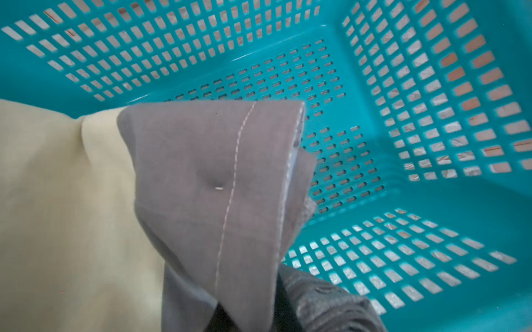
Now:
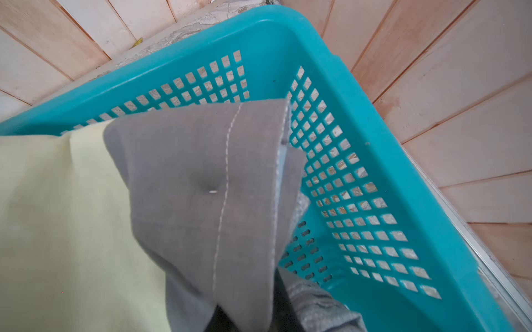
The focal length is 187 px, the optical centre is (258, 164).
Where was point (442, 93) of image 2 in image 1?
out of view
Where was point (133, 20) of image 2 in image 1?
out of view
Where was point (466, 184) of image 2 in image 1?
out of view
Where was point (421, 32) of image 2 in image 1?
out of view
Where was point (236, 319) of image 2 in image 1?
on the gripper
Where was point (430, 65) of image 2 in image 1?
out of view
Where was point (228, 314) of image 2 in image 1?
on the gripper
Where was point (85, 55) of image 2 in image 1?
out of view
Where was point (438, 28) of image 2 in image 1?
out of view
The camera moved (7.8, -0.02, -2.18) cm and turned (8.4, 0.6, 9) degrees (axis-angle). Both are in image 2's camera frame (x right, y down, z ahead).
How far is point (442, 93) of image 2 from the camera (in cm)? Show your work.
Match in image 1: out of view, so can't triangulate
Depth: about 19.1 cm
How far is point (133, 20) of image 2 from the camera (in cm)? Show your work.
Match in image 1: out of view, so can't triangulate
Depth: about 25.8 cm
